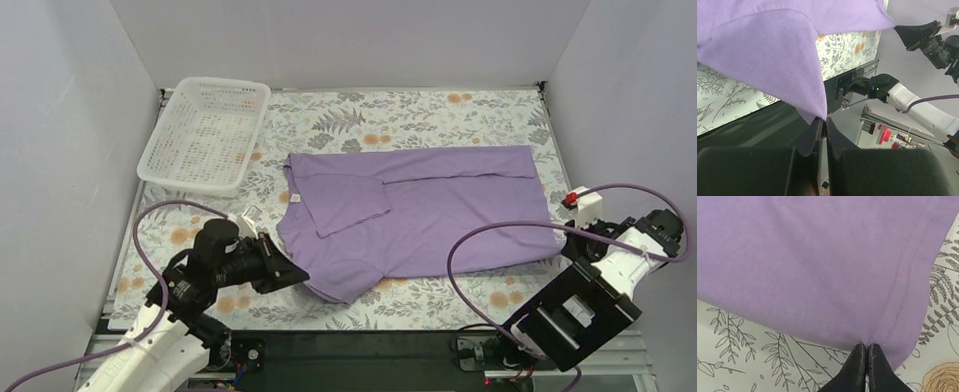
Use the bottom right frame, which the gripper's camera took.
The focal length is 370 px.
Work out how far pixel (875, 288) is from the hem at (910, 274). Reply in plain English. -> Pixel (875, 288) and the hem at (910, 274) sit about 2.2 cm from each other.
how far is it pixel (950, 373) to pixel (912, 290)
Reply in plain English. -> The distance from pixel (950, 373) to pixel (912, 290) is 6.1 cm.
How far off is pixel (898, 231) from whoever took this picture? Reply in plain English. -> Pixel (898, 231) lies at roughly 20.5 cm from the camera.
